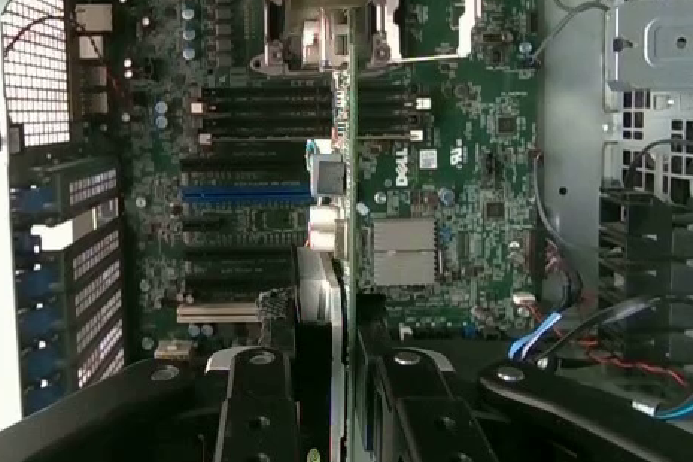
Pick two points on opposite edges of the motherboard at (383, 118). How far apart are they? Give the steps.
Real span ≈ 29.6 cm
Opposite edges: (102, 126), (536, 114)
Apparent span = √((536 - 102)² + (126 - 114)²) = 434 px
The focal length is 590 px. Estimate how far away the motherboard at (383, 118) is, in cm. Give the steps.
Distance from the camera = focal length · real span / apparent span = 590 · 29.6 / 434 = 40.2 cm
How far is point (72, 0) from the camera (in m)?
0.37
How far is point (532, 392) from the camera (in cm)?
9.8
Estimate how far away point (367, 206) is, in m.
0.41
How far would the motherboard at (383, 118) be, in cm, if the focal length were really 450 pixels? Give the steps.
Distance from the camera = focal length · real span / apparent span = 450 · 29.6 / 434 = 30.7 cm
